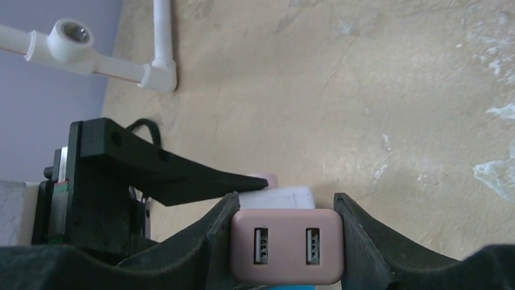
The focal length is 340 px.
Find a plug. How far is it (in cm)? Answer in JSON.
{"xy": [286, 244], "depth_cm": 10.8}
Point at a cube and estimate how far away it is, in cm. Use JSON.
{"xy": [279, 197], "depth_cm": 23.1}
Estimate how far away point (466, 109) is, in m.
0.212
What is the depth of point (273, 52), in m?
0.349
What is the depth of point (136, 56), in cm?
61.6
